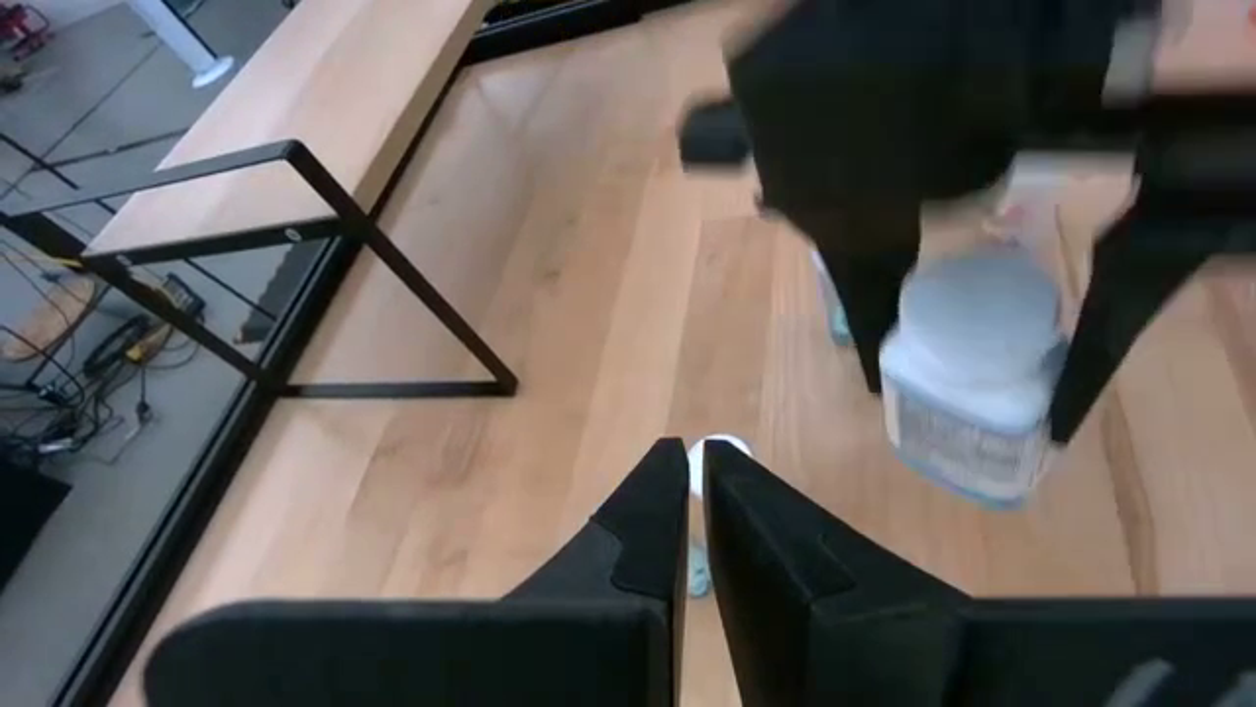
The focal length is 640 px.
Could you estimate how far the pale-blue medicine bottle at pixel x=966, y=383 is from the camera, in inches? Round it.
7 in
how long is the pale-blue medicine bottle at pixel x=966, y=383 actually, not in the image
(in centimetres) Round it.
8 cm
